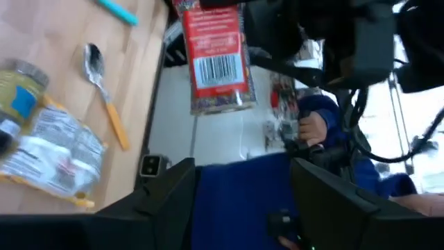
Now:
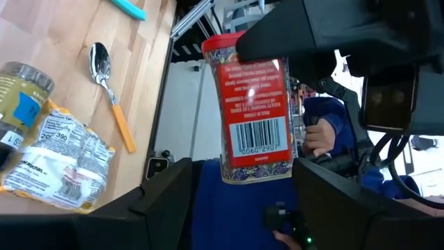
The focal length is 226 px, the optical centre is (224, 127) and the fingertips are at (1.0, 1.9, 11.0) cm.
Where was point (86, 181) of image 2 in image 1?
[79, 171]
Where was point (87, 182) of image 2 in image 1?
[80, 173]
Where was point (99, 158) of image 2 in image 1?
[93, 151]
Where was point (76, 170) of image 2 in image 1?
[70, 160]
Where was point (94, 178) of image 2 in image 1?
[87, 169]
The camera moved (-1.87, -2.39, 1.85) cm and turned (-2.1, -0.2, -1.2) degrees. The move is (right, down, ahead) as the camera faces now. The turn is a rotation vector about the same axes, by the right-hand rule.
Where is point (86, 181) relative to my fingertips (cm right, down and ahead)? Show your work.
Same point in image 1: (79, 171)
Lens distortion: small
Corrected for the turn = (79, 171) rotated by (2.1, 0.2, 1.2) degrees = (80, 159)
Shift in y = 159 − 181 = -22 px
Pixels from centre = 159 − 127 = 32 px
Depth = (focal length × move down − pixels from centre × move ahead) / shift = (226 × (-2.39) − 32 × 1.85) / (-22) = (-540.14 − 59.2) / (-22) = -599.34 / (-22) = 27.2 cm
Right of the camera ≈ -16.8 cm
Down from the camera ≈ 6.6 cm
From the fingertips = (right, down, depth) − fingertips = (-16.8, 6.6, 27.2) − (1.0, 1.9, 11.0) = (-17.8, 4.7, 16.2) cm
Would closing now pinch that exact spot? no
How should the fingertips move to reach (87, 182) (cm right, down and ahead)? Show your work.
Same point in image 1: (80, 173)
Lens distortion: small
Corrected for the turn = (80, 173) rotated by (2.1, 0.2, 1.2) degrees = (81, 161)
Shift in y = 161 − 182 = -21 px
Pixels from centre = 161 − 127 = 34 px
Depth = (focal length × move down − pixels from centre × move ahead) / shift = (226 × (-2.39) − 34 × 1.85) / (-21) = (-540.14 − 62.9) / (-21) = -603.04 / (-21) = 28.7 cm
Right of the camera ≈ -17.6 cm
Down from the camera ≈ 7.2 cm
From the fingertips = (right, down, depth) − fingertips = (-17.6, 7.2, 28.7) − (1.0, 1.9, 11.0) = (-18.6, 5.3, 17.7) cm
Would closing now pinch that exact spot? no
